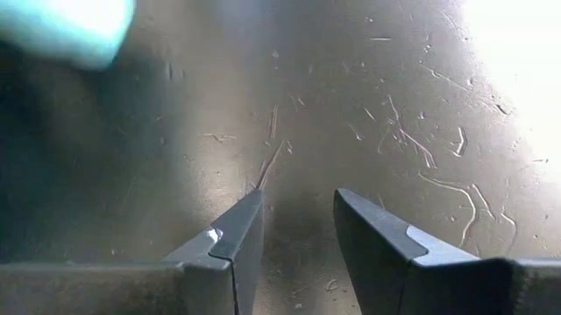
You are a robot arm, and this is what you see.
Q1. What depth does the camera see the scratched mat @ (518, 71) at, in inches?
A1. about 6.7 inches

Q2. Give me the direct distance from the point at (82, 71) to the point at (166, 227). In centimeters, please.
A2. about 11.2 centimeters

